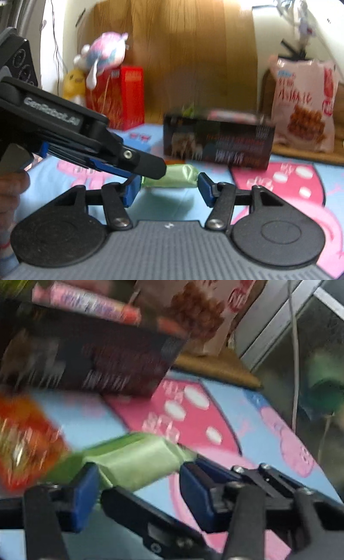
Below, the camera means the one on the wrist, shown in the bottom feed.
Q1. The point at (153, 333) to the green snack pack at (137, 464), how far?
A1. approximately 6.4 inches

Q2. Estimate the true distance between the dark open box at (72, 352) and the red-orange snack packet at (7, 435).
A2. approximately 3.7 inches

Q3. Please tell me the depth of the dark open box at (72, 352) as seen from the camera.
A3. approximately 10.2 inches

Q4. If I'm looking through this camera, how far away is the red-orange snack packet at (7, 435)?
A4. approximately 7.9 inches

